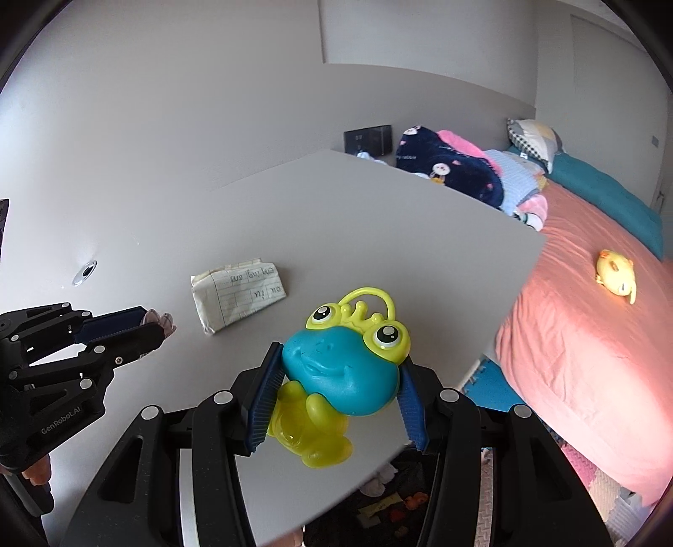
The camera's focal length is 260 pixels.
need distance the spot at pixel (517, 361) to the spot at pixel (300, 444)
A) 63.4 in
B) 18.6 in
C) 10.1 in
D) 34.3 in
D)

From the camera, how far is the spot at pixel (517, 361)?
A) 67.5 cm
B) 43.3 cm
A)

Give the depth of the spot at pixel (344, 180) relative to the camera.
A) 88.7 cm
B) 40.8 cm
B)

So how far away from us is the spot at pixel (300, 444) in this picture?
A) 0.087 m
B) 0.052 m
A)

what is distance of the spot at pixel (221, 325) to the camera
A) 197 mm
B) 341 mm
A)

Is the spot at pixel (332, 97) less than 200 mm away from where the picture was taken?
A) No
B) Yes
A)

